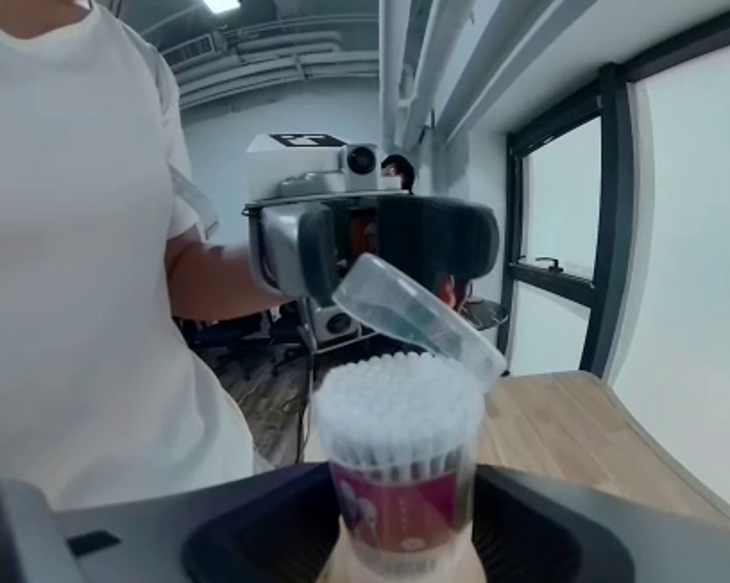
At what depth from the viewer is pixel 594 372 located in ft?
2.589

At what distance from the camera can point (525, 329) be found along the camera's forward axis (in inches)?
59.51

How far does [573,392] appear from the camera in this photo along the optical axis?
0.510m

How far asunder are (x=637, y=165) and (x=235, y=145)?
10.359ft

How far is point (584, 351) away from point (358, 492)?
1185mm

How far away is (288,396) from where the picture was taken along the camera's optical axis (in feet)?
6.255

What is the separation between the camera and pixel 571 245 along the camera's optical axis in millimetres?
1061

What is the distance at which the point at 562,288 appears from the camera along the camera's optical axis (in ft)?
3.498

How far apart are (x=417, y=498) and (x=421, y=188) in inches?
97.08

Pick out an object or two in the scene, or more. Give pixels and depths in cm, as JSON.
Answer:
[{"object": "dark red label", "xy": [401, 506], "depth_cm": 6.0}]

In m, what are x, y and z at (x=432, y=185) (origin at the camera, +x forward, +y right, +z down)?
(2.211, 0.544, -0.918)

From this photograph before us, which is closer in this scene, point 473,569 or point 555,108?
point 473,569

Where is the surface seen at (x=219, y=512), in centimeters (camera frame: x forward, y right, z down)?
(4.9, -3.7, 5.0)

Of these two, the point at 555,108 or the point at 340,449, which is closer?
the point at 340,449

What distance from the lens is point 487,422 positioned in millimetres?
463

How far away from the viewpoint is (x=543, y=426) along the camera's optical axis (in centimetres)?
42.0

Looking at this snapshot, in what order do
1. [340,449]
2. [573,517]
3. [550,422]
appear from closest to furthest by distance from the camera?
[573,517], [340,449], [550,422]
